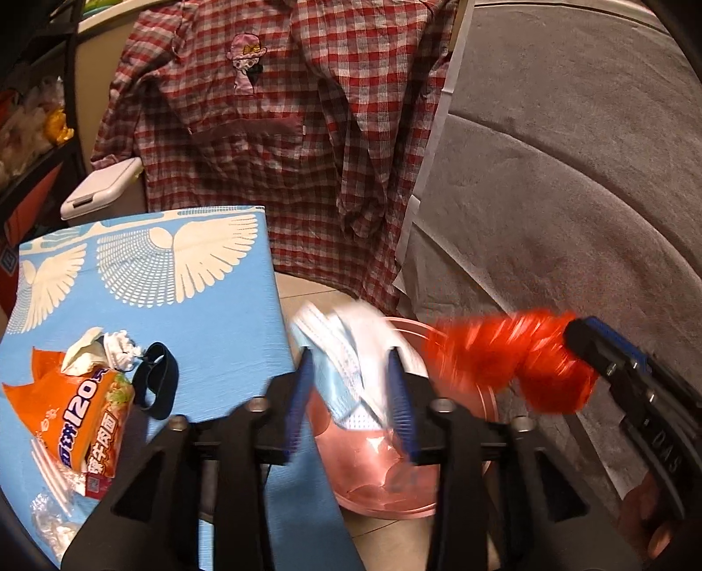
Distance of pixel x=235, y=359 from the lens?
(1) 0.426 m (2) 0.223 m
(2) 0.223 m
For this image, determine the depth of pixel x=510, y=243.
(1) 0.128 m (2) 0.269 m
(2) 0.269 m
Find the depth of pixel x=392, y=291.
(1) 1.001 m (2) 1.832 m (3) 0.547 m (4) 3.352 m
(3) 0.547 m
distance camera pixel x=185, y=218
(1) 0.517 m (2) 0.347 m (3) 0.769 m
(2) 0.347 m
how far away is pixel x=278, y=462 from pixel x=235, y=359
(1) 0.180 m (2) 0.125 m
(1) 0.180 m
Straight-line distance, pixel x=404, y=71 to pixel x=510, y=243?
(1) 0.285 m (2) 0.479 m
(1) 0.285 m
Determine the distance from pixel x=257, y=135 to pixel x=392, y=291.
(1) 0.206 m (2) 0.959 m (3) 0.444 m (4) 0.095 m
(3) 0.444 m
